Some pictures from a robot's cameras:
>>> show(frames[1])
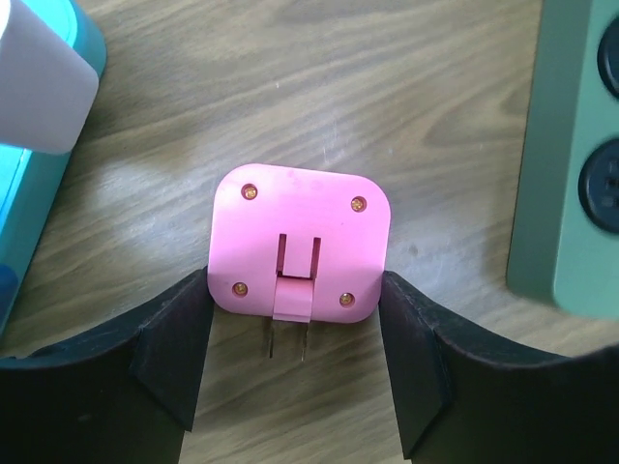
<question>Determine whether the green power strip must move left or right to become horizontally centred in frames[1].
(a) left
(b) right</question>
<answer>a</answer>
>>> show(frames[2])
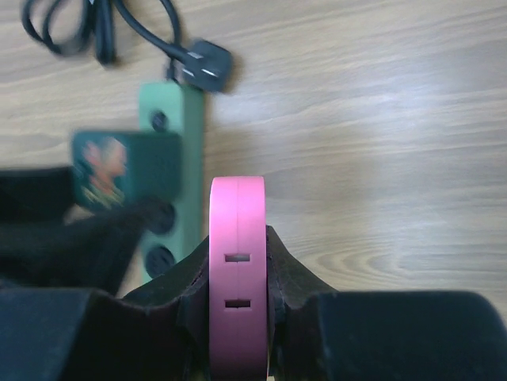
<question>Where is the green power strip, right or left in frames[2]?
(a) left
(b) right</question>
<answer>a</answer>
